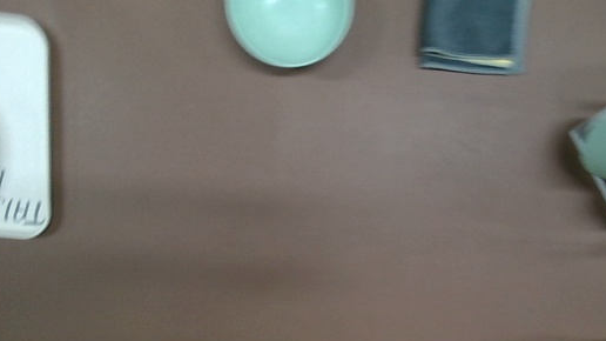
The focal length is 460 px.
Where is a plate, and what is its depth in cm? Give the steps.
Position in the image: (6, 47)
Edges: (7, 13), (7, 238)
Apparent span = 238 − 13 = 225 px
Real span ≈ 27.3 cm
Depth = focal length × real span ÷ apparent span = 460 × 27.3 ÷ 225 = 55.8 cm
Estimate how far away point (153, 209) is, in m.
0.581
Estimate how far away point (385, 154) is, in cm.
57.3
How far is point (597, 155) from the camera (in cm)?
50.3
